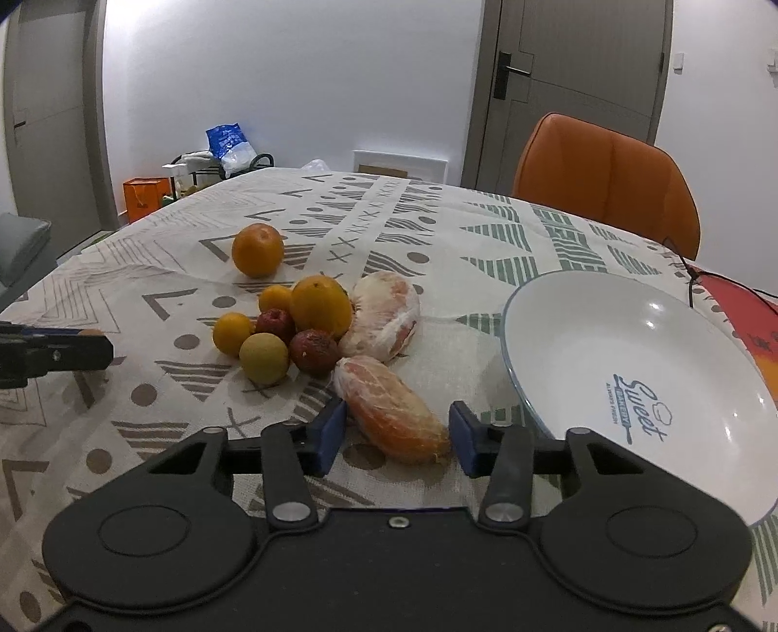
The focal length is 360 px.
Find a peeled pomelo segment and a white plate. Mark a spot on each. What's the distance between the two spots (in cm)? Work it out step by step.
Peeled pomelo segment: at (390, 413), depth ≈ 15.1 cm
White plate: at (609, 354), depth ≈ 21.5 cm
Difference in the image plane ≈ 14.7 cm
Depth difference = 21.5 - 15.1 = 6.4 cm
Straight-line distance = √(difference in the image plane² + depth difference²) = √(14.7² + 6.4²) = 16.0 cm
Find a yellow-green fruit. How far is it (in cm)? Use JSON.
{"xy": [263, 352], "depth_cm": 17.2}
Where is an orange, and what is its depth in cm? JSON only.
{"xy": [257, 246], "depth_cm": 24.8}
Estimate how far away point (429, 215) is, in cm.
38.6
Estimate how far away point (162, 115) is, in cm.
166.8
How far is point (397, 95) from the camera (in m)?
1.448
